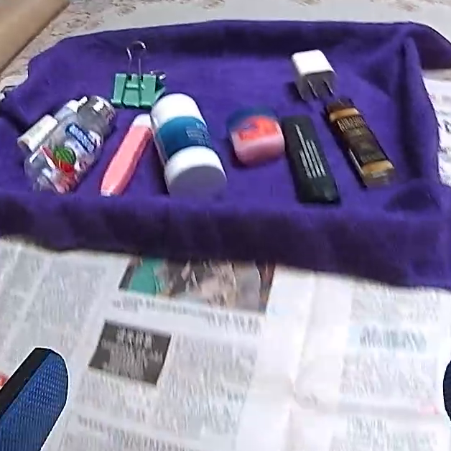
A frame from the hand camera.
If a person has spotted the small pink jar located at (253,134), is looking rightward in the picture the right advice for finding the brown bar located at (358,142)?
Yes

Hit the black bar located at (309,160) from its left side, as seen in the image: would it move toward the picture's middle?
No

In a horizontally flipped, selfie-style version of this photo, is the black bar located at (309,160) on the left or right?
Left

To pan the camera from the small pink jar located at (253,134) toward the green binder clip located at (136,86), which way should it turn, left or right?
Left

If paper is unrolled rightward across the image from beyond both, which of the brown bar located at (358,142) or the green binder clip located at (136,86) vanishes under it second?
The brown bar

